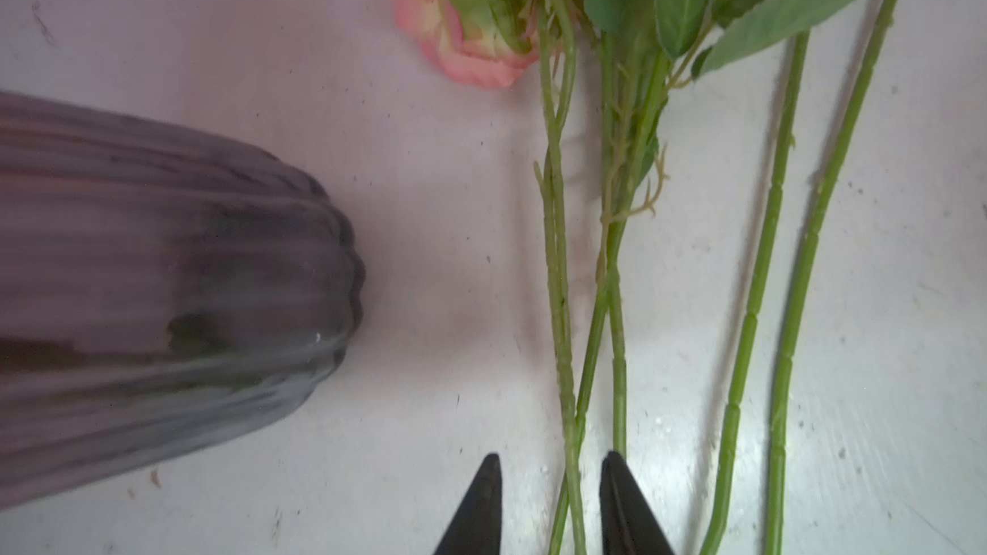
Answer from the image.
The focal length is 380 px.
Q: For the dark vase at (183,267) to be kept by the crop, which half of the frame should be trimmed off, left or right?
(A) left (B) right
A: (B)
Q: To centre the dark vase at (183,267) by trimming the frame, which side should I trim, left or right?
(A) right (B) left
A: (A)
